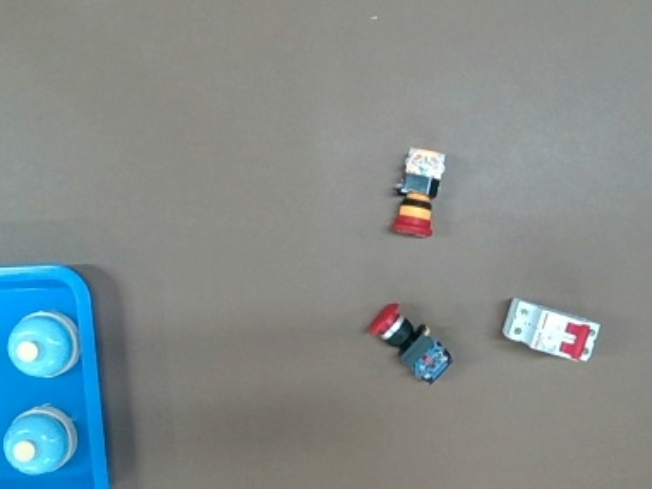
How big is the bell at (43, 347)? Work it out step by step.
Real span ≈ 6.4 cm
Edges: (43, 311), (43, 378)
Span in the image = 378 - 311 = 67 px
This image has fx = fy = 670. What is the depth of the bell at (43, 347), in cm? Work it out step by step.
Depth = focal length * real span / span in the image = 670 * 6.4 / 67 = 64.0 cm
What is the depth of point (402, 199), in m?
0.63
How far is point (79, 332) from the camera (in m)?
0.65
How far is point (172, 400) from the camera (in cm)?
65.9
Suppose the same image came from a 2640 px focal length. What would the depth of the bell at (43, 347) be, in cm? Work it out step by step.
Depth = focal length * real span / span in the image = 2640 * 6.4 / 67 = 252.2 cm
